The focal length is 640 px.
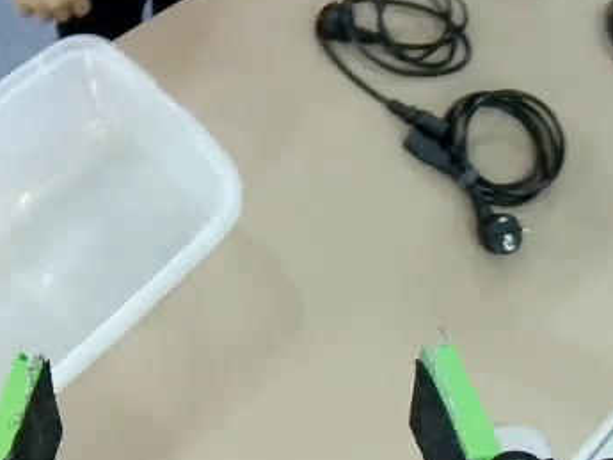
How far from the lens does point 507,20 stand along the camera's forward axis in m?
0.687

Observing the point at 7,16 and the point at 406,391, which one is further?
the point at 7,16

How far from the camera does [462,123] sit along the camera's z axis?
61.9cm

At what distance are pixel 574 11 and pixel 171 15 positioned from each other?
18.79 inches

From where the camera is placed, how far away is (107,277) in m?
0.533

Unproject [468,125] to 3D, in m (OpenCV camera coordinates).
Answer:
(0.157, -0.099, 0.605)

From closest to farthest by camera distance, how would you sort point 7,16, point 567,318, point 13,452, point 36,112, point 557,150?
point 13,452 → point 36,112 → point 567,318 → point 557,150 → point 7,16

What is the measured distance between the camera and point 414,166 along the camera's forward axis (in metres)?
0.611

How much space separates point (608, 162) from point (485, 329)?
0.241 meters

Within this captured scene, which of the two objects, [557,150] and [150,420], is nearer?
[150,420]

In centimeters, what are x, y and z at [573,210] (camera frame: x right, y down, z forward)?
(27.2, -1.7, 61.9)

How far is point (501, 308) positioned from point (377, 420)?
15.5 cm

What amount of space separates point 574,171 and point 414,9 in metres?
0.245

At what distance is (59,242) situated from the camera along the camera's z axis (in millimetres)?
536

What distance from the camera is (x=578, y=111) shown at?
660mm

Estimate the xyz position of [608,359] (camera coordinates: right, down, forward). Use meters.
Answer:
(0.295, 0.127, 0.573)

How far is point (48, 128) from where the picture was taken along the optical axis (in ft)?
1.747

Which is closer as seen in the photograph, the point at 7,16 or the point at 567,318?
the point at 567,318

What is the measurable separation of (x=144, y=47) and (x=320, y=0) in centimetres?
19.5

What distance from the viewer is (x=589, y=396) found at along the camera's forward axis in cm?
55.9

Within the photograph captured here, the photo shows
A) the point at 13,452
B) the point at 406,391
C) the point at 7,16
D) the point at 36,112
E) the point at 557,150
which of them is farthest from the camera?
the point at 7,16

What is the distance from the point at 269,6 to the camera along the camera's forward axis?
652 millimetres

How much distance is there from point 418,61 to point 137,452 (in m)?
0.464
